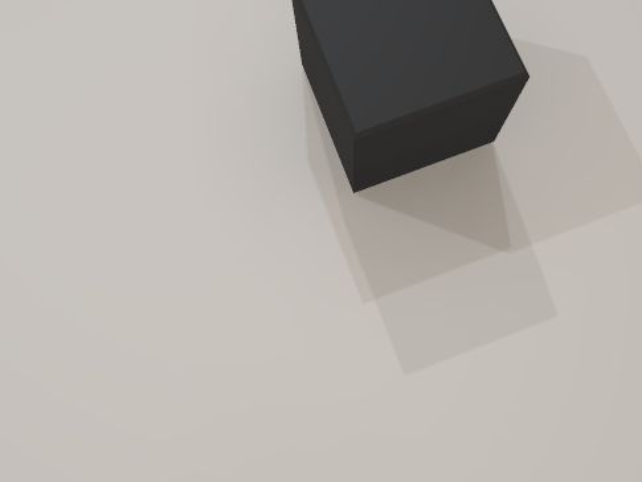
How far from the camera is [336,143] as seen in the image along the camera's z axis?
15.9 centimetres

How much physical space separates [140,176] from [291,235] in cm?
4.0

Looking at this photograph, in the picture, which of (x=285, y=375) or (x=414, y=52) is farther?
(x=285, y=375)

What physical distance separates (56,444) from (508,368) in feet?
0.34

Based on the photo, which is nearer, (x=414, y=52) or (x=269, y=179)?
(x=414, y=52)

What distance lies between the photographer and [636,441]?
0.486 feet

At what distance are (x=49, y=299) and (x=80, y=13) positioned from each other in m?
0.08

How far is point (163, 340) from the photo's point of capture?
15.8cm

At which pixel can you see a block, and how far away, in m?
(407, 57), 0.131 m

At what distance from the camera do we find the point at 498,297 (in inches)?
6.15

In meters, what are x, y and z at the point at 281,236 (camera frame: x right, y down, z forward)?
(-0.010, -0.001, 0.162)

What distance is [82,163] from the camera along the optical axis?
16.8cm

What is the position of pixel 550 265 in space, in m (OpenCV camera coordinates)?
(0.054, 0.006, 0.157)

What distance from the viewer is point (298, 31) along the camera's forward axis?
5.96 inches

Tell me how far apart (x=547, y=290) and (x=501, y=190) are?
1.03 inches

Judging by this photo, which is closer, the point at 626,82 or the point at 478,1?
the point at 478,1

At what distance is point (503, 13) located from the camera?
0.565ft

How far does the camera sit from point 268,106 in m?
0.17
